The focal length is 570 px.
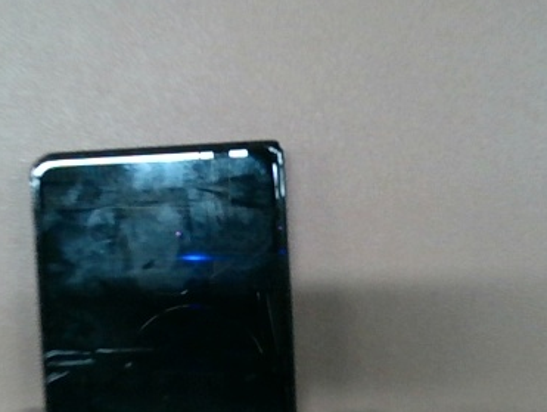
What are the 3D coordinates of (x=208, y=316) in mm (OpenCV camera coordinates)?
(-18, 31, 157)

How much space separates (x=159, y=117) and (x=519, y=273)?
0.118m

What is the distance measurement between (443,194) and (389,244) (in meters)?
0.022

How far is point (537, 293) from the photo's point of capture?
18.1cm

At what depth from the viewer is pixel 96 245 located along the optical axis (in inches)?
6.11

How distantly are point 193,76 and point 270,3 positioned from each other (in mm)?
31

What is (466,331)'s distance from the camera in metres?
0.177

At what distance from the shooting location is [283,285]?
0.159m

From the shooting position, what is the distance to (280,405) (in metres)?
0.158

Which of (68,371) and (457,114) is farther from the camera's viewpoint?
(457,114)

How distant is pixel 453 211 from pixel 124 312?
0.102 m

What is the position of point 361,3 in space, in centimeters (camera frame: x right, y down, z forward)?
(2.6, -6.0, 17.6)

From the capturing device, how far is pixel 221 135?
170mm

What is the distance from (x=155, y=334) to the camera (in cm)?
15.6

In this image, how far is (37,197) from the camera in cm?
15.5

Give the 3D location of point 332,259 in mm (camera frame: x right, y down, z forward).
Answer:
(17, 16, 173)

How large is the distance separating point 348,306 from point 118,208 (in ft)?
0.241

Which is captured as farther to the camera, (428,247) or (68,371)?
(428,247)

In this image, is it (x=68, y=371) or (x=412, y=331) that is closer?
(x=68, y=371)

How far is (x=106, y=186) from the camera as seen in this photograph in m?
0.156

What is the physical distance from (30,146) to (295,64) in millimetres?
83
